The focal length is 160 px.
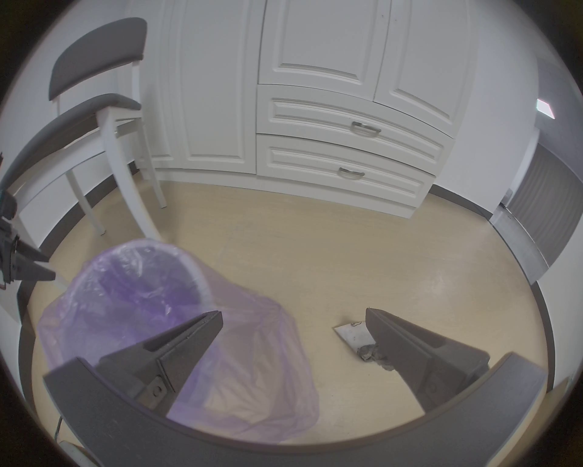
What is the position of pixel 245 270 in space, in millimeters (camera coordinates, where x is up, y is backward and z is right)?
(-102, -422, -128)

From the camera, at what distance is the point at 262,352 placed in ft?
0.909

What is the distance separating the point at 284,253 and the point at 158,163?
845 mm

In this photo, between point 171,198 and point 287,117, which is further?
point 171,198

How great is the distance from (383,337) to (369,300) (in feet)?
1.256

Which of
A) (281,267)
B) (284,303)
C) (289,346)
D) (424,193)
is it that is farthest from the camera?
(424,193)

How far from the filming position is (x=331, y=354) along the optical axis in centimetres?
28.8

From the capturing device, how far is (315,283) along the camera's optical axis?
41.8cm

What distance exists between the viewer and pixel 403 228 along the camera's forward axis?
655 millimetres

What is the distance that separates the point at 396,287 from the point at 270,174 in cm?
64.6

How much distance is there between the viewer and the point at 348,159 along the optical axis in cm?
56.6

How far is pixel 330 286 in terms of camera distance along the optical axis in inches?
16.32

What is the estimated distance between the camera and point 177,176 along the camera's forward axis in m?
0.712

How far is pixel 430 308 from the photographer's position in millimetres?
371

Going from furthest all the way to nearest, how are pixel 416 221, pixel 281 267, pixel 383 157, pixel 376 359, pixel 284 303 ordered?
pixel 416 221, pixel 383 157, pixel 281 267, pixel 284 303, pixel 376 359

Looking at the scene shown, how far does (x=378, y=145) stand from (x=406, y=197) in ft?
0.956

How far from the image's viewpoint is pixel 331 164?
59.4 centimetres

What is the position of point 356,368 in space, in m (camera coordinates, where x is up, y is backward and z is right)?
(-0.294, -0.266, 0.143)

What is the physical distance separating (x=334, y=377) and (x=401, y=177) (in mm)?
735

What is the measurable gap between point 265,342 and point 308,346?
94 millimetres

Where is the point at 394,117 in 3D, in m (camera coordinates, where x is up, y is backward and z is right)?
(0.416, -0.418, 0.366)

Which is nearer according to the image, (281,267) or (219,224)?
(281,267)

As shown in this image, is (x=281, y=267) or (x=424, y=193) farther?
(x=424, y=193)
